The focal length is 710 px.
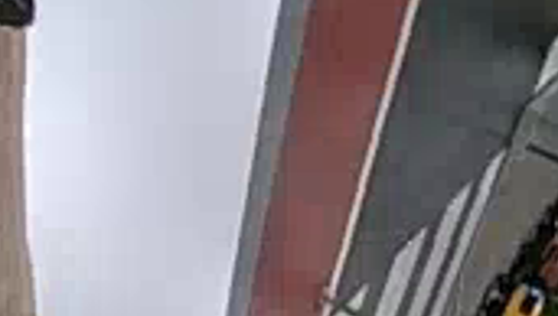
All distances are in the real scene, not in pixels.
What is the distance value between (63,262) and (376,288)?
4363 millimetres

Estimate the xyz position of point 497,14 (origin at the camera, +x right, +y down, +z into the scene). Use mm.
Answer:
(1352, -880, 4359)

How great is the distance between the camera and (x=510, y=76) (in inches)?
215.21

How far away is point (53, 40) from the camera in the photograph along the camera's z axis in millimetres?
350

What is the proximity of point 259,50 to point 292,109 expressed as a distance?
2016mm

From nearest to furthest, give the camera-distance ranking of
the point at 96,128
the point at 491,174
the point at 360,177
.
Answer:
1. the point at 96,128
2. the point at 360,177
3. the point at 491,174

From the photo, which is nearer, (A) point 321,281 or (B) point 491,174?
(A) point 321,281

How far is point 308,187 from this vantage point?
2.94 metres

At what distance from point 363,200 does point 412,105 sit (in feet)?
1.82

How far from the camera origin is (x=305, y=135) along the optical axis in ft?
8.86

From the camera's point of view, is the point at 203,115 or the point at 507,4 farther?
the point at 507,4

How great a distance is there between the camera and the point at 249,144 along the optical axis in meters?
0.55

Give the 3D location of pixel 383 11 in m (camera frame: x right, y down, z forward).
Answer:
(0.417, -0.577, 2.827)

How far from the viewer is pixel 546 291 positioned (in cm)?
1030.3

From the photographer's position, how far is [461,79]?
14.082ft

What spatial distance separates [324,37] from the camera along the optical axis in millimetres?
2494

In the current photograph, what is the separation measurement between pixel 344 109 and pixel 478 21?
1536 millimetres

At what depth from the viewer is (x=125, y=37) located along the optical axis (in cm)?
39.1

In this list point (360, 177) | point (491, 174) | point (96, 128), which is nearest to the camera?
point (96, 128)

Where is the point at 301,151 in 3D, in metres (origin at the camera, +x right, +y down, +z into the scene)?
(0.092, -0.021, 2.719)

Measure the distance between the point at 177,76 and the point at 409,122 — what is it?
3.38 metres

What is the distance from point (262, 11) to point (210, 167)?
0.12 m

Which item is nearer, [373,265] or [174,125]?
[174,125]
